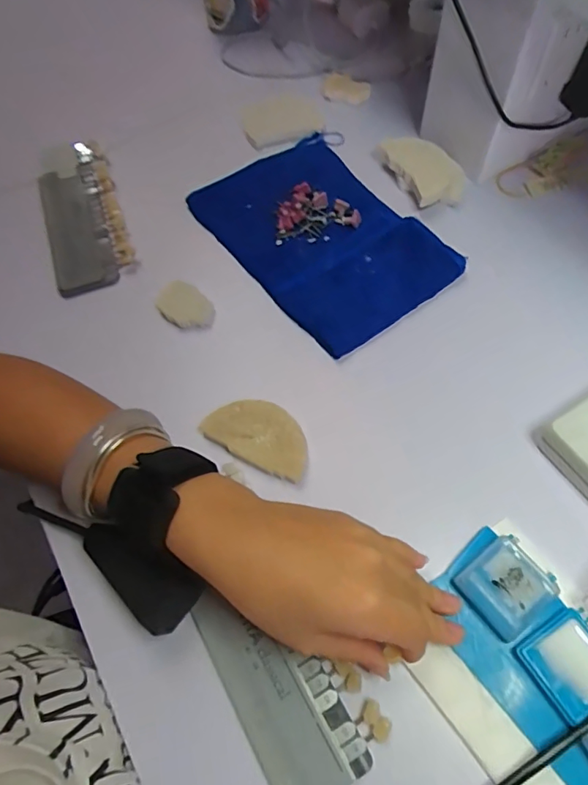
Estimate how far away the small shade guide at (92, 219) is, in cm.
46.5
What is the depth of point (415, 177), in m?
0.436
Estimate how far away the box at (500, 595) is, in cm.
27.8
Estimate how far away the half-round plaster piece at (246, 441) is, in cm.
33.7
